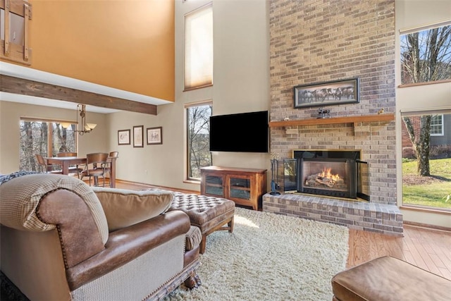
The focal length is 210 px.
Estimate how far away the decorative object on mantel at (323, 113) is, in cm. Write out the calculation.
Edges: (317, 112), (330, 112)
Actual size ≈ 21.1 cm
Size in pixels = 330 − 317 = 13 px
Depth = focal length × actual size ÷ size in pixels = 210 × 21.1 ÷ 13 = 340.8 cm
